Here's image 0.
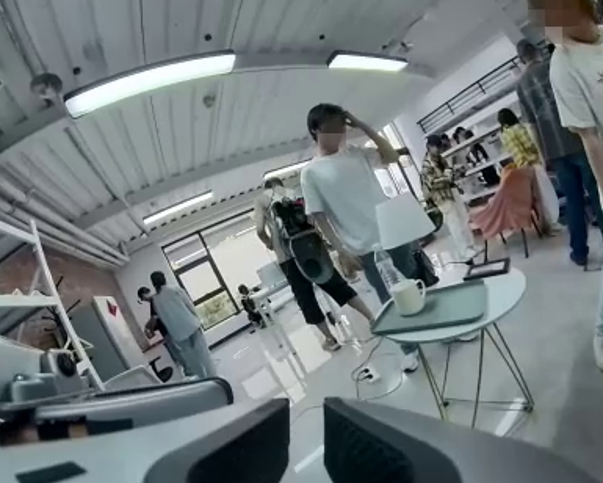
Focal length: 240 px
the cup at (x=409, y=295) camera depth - 0.7 m
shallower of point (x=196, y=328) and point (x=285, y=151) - point (x=196, y=328)
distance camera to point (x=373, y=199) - 1.3 m
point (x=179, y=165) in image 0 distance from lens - 3.2 m
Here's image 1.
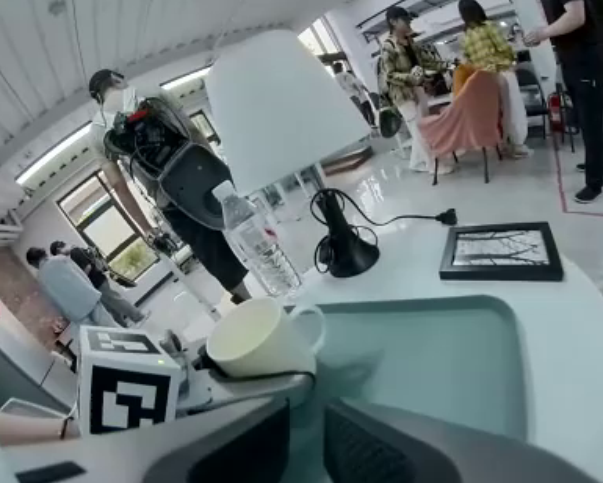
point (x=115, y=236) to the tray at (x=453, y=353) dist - 5.1 m
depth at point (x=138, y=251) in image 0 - 4.2 m
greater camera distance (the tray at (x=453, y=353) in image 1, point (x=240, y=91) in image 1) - point (x=240, y=91) in image 1
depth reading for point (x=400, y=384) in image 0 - 1.2 m
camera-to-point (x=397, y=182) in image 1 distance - 2.5 m
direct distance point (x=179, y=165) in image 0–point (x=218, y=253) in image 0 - 1.9 m
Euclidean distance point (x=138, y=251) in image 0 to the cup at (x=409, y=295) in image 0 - 5.0 m
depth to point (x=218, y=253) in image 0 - 4.6 m
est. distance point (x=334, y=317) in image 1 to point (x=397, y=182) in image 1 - 2.5 m
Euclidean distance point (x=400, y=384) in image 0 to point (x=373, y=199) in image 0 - 1.1 m
